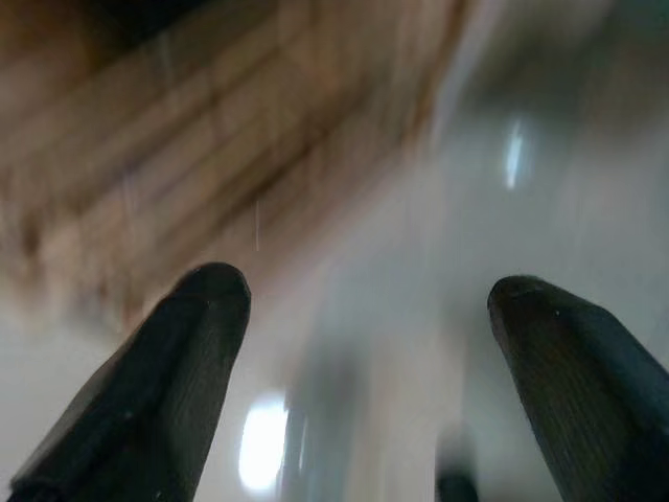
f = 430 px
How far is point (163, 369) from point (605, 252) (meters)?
The real-world distance between point (163, 369) and point (605, 252) is approximately 0.924 m.
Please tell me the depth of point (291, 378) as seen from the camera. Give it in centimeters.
The z-distance from the camera to point (291, 378) is 69.3 cm.
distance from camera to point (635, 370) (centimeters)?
From the lens, point (635, 370) is about 6.1 cm away.
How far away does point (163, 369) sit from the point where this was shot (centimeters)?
In camera coordinates, point (163, 369) has a depth of 6.2 cm.
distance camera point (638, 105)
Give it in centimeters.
Looking through the camera, point (638, 105) is about 87.7 cm away.
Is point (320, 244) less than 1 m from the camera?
yep
